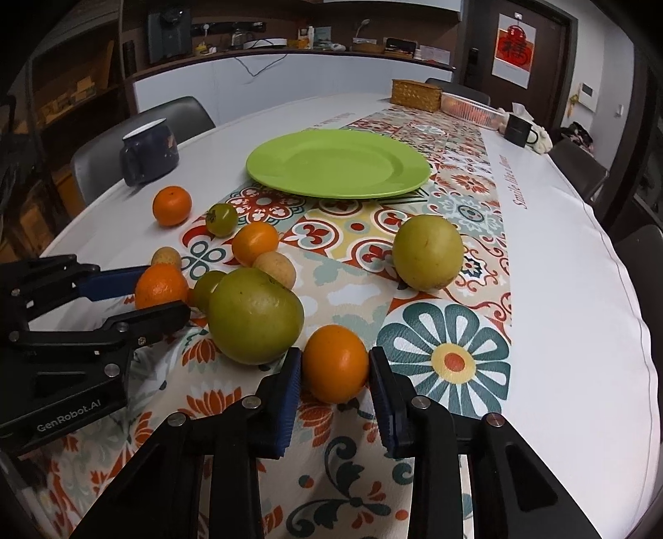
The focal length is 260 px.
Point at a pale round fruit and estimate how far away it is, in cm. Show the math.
Location: (272, 263)
Edges: (259, 255), (296, 278)
Span in pixels = √((296 − 259)² + (278 − 255)²) = 44 px
True span ≈ 2.8 cm
Distance from the camera = focal length × true span ÷ span in pixels = 260 × 2.8 ÷ 44 = 16.5 cm
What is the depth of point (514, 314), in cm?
15.9
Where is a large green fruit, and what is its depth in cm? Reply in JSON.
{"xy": [254, 315], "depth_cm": 10.7}
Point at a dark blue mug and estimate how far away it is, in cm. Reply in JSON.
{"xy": [148, 156], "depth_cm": 25.8}
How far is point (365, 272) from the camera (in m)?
0.18
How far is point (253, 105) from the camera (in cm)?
103.5
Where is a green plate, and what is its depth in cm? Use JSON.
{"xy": [325, 163], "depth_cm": 28.9}
